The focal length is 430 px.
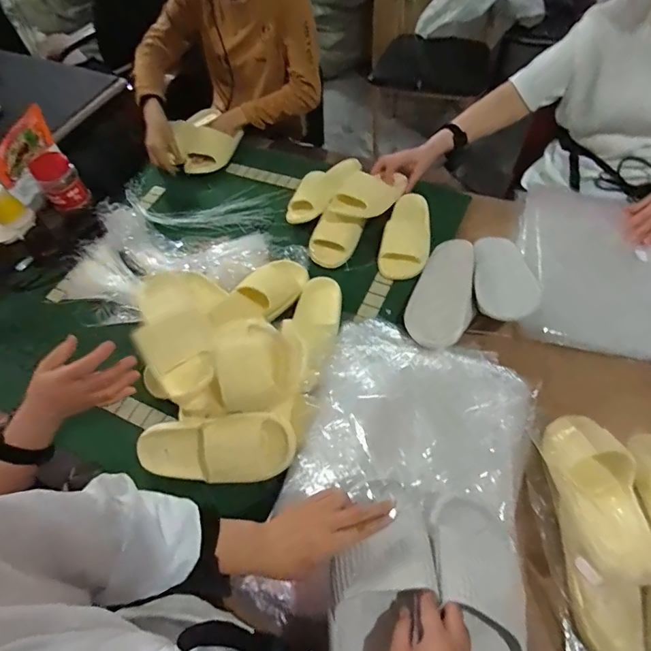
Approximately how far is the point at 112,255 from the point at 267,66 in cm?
64.8

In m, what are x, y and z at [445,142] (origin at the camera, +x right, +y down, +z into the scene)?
(0.267, -0.408, 0.965)

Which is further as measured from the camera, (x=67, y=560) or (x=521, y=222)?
(x=521, y=222)

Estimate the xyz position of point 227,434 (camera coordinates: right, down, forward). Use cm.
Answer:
(-14.8, 16.6, 65.5)

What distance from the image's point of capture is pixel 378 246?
0.896 metres

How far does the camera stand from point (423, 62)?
1.820m

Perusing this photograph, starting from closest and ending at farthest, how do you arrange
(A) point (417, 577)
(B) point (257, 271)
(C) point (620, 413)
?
(A) point (417, 577)
(C) point (620, 413)
(B) point (257, 271)

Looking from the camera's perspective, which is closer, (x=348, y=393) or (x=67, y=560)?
(x=67, y=560)

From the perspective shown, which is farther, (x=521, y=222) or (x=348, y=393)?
(x=521, y=222)

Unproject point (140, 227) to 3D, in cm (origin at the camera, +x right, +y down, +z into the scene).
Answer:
(-40.6, -21.5, 94.9)

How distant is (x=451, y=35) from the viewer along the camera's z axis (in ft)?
5.565

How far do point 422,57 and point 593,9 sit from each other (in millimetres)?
1026

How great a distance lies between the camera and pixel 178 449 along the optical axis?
0.689m

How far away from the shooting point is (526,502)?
0.635 metres

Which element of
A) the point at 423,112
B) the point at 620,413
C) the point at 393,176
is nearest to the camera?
the point at 620,413

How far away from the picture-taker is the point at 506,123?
3.306 feet

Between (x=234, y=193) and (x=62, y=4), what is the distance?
5.938 ft

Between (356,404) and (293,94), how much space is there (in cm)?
85.0

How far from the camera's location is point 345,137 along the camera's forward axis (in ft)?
6.565

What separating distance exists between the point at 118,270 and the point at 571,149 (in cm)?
110.4

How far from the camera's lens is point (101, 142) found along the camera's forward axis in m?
1.138

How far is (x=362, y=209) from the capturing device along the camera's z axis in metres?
0.906

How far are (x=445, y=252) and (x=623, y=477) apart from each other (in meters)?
0.482
